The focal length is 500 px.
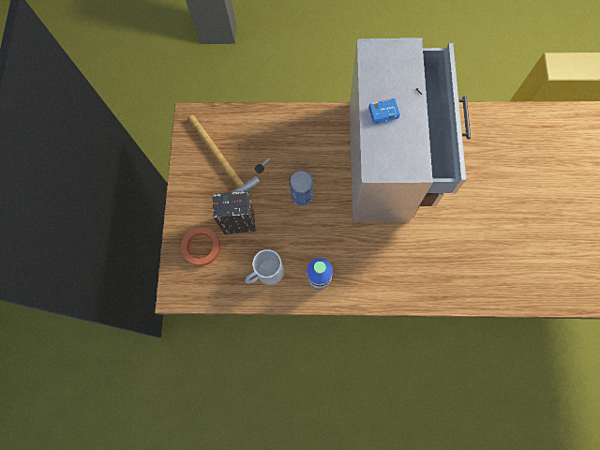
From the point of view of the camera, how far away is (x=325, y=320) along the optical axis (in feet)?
7.32

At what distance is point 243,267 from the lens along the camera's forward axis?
1443mm

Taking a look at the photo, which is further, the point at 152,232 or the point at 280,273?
the point at 152,232

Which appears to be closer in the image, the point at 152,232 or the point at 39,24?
the point at 39,24

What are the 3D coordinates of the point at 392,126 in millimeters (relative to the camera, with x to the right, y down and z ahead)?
(223, -239, 1210)

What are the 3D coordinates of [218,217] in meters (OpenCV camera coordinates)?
(-0.214, -0.019, 1.321)

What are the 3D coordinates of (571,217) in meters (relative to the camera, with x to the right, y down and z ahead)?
(0.788, -0.020, 1.454)

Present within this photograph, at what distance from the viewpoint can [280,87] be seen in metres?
2.58

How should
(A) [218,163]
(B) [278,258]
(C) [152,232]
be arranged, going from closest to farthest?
1. (B) [278,258]
2. (A) [218,163]
3. (C) [152,232]

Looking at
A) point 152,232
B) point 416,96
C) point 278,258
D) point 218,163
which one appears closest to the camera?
point 416,96

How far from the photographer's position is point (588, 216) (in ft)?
4.77

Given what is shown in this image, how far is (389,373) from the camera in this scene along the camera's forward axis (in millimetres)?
2158

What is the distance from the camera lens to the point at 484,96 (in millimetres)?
2528

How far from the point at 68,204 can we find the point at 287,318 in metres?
1.13

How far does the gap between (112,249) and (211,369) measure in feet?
2.54

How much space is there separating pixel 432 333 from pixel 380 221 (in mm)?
950

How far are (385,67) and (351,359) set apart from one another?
4.419 ft

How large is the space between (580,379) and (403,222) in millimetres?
1291

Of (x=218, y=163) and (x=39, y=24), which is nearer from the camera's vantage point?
(x=39, y=24)

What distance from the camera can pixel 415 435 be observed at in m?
2.08

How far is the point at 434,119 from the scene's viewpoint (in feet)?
4.33

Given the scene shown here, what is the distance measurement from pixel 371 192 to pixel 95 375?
162.2 cm

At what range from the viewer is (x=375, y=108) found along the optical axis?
1201 mm
